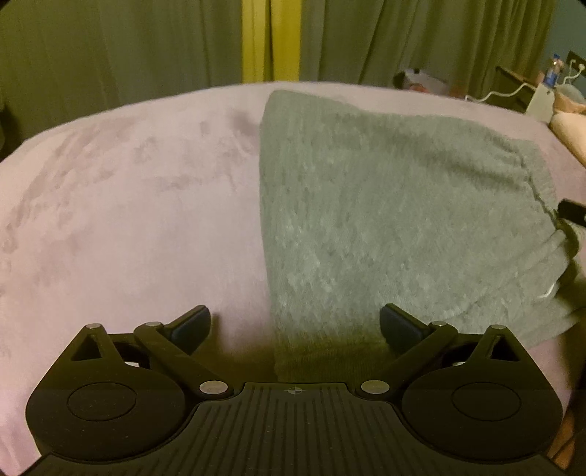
Q1. Work out how far the spot at (252, 207) is from the camera's viewpoint.
A1. Roughly 9.3in

Q2. Work out how far the spot at (233, 149) is from the camera's viewpoint.
A2. Roughly 11.1in

Q3. Work out how far the spot at (525, 322) is from the camera's viewpoint.
A3. Roughly 6.2in

Q4. Work out how far the spot at (132, 106) is from the camera's viewpoint.
A4. Roughly 14.6in

